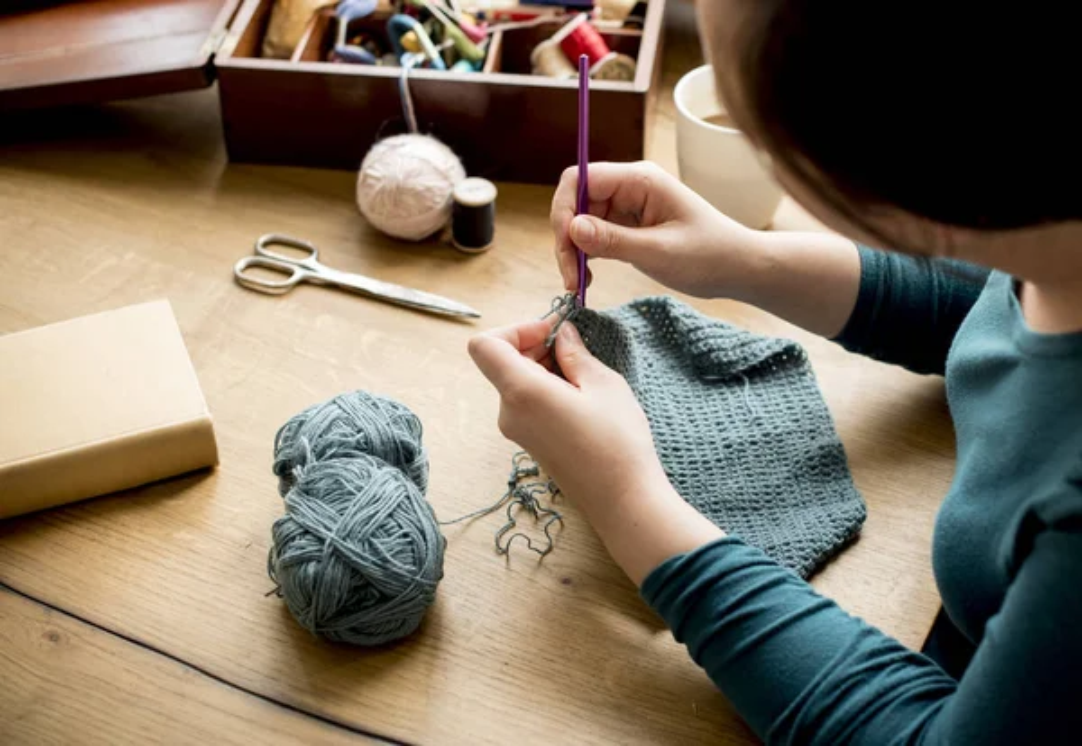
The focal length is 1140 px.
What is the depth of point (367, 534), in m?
0.680
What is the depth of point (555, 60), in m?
1.090
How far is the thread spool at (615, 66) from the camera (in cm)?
107.2
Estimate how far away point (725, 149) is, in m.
0.979
